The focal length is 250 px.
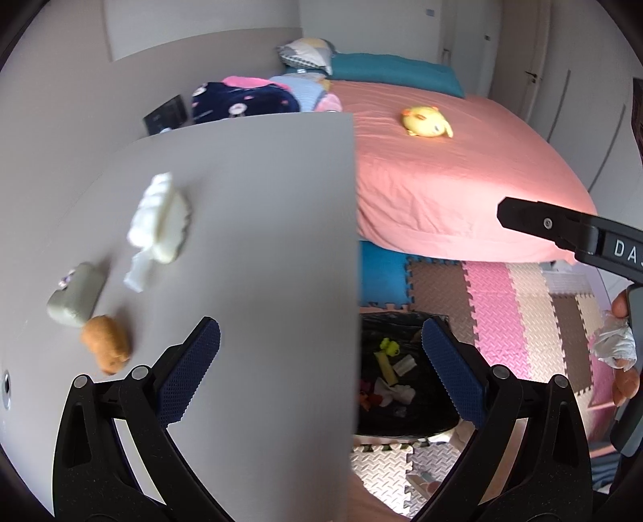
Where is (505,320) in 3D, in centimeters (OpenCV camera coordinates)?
(81.2, 28.4, 85.8)

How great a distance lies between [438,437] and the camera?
0.60m

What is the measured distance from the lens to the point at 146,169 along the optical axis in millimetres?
304

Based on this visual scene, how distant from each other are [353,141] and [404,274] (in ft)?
2.75

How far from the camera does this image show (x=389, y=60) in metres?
1.41

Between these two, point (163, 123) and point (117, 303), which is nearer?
point (117, 303)

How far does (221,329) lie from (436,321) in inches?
5.22

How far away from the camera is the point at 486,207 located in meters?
0.79

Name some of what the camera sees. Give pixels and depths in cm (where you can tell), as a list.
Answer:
- foam puzzle mats (502, 321): 85.6 cm
- yellow strip (385, 363): 78.4 cm
- thin white scrap (136, 273): 15.1 cm
- pale grey-green rounded block (74, 301)
- black-lined trash bin (402, 321): 70.7 cm

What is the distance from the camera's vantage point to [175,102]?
501 millimetres

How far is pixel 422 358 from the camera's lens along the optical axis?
2.536 ft

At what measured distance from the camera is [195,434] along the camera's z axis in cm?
10.8

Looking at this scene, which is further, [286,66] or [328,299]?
[286,66]

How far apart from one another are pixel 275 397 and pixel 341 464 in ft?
0.18

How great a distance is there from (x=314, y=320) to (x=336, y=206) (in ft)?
0.36

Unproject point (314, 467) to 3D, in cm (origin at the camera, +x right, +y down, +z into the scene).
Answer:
(-0.5, 11.7, 10.0)

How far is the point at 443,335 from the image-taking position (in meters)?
0.09

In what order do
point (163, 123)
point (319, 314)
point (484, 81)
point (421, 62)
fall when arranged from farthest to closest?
1. point (484, 81)
2. point (421, 62)
3. point (163, 123)
4. point (319, 314)
